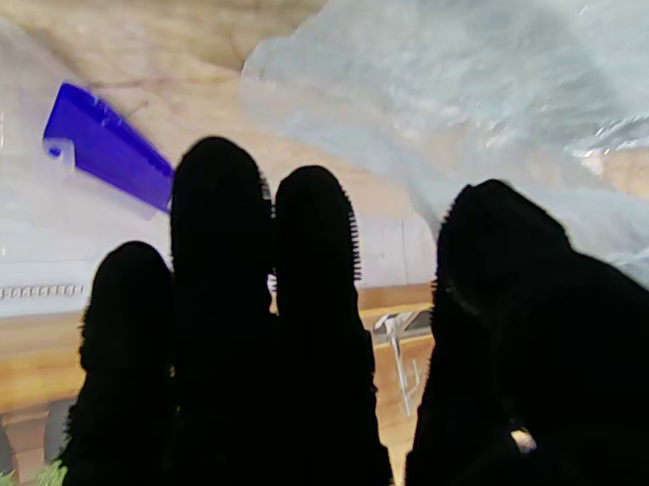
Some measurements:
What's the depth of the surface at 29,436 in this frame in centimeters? 39.6
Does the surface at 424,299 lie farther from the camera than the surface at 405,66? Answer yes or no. Yes
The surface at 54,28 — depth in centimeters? 16.4
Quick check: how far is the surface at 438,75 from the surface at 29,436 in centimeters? 44.4
